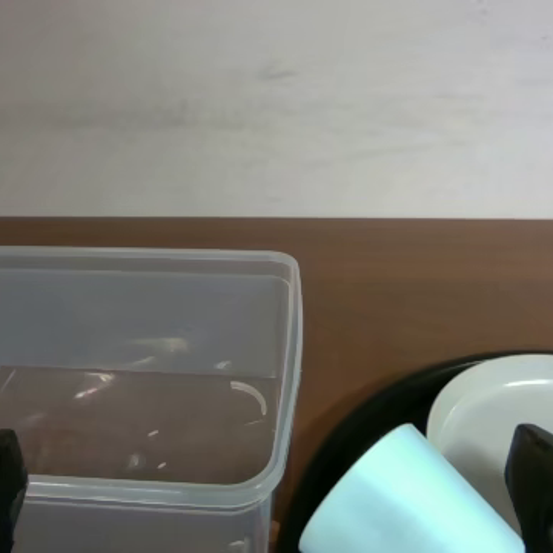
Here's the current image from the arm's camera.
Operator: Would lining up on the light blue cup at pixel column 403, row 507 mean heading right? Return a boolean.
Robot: true
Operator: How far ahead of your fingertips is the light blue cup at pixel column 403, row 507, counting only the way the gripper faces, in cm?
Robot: Along the tool axis, the light blue cup at pixel column 403, row 507 sits beyond the tool tip by 6.5 centimeters.
